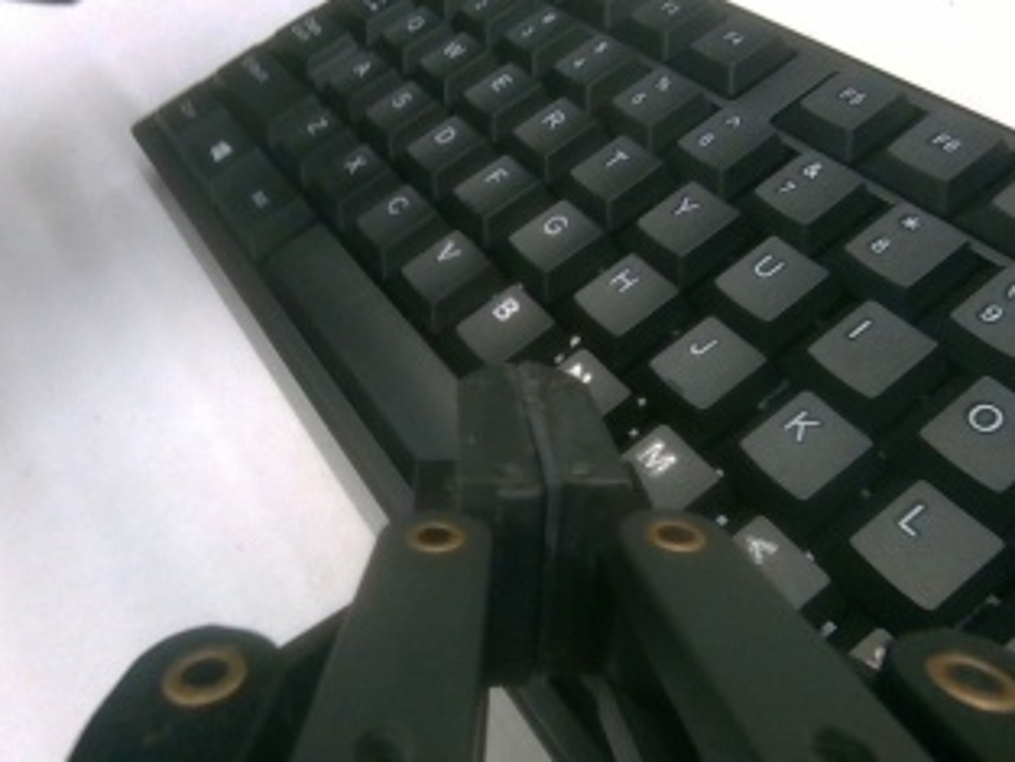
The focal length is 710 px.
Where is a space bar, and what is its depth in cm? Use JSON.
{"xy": [400, 384], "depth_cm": 12.5}
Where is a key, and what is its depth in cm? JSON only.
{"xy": [925, 559], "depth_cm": 8.9}
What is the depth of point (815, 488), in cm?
9.7
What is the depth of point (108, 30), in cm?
25.4
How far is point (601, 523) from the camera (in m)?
0.072
